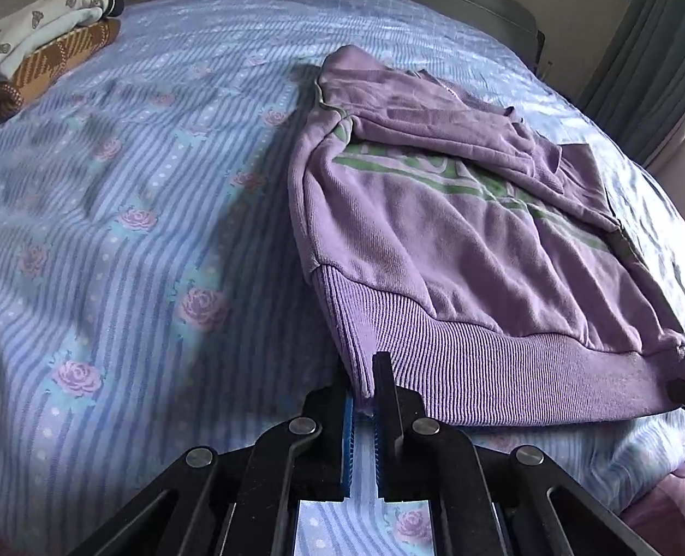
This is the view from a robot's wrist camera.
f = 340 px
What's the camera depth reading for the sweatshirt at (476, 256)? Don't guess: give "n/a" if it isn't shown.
About 19.1 centimeters
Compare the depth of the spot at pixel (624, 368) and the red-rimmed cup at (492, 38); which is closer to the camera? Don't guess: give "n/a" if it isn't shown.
n/a
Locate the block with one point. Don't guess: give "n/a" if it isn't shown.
n/a
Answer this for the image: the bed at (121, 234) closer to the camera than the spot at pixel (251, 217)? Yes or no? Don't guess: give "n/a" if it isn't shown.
Yes
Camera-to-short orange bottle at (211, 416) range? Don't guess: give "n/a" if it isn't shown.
n/a
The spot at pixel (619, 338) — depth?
About 18.4 centimeters
